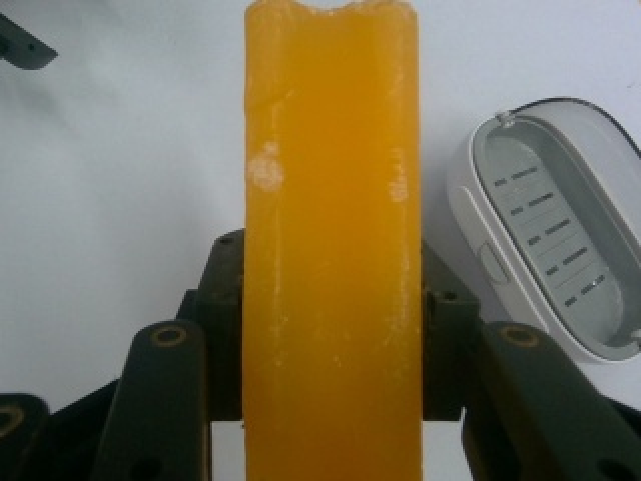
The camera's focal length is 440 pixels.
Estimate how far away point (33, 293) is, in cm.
21.2
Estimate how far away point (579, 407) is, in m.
0.055
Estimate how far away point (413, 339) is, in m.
0.073
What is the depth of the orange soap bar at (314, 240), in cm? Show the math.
Real span ~ 3.0 cm
Endpoints: (245, 240), (419, 240)
Apparent span = 419 - 245 = 174 px
Distance from the camera = focal length * real span / apparent span = 440 * 3.0 / 174 = 7.6 cm
